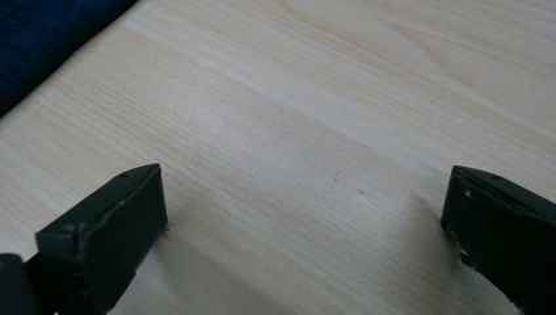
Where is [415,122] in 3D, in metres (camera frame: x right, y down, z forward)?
(0.056, -0.014, 0.117)

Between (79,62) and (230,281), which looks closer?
(230,281)

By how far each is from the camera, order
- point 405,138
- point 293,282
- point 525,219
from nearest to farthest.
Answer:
point 525,219, point 293,282, point 405,138

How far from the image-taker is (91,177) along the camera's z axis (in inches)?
4.19

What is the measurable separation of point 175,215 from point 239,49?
82 mm

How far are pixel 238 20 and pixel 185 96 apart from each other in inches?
2.05

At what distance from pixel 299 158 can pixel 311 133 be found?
12 millimetres

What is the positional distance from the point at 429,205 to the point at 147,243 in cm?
9.3

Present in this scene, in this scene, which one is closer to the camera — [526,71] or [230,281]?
[230,281]

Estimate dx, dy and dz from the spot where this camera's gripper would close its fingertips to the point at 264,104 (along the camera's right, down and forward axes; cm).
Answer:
(-1.4, -2.9, 0.9)

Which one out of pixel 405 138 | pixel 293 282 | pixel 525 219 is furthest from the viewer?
pixel 405 138

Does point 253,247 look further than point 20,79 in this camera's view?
No

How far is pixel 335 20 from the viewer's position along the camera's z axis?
0.473 feet

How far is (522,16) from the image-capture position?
0.14 m

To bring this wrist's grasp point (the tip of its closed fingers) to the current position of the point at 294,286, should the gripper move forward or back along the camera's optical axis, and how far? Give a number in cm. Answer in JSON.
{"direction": "back", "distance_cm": 2.2}

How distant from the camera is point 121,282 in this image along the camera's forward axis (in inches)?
2.51

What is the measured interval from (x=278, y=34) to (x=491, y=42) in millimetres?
103

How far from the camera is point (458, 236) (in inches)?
3.11

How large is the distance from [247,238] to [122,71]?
9.6cm

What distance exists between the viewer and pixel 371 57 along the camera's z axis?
133mm

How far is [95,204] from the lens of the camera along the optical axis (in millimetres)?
61

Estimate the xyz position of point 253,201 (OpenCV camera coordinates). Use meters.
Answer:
(-0.009, 0.016, 0.103)

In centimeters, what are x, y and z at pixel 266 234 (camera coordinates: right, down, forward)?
(-0.4, 2.6, 9.7)

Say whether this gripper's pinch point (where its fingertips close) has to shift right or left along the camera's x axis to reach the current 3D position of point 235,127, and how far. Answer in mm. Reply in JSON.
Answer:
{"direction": "left", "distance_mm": 26}

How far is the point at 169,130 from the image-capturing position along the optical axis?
11.6 cm

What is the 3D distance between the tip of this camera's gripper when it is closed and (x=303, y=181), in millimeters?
7

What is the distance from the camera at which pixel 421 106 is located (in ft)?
0.39
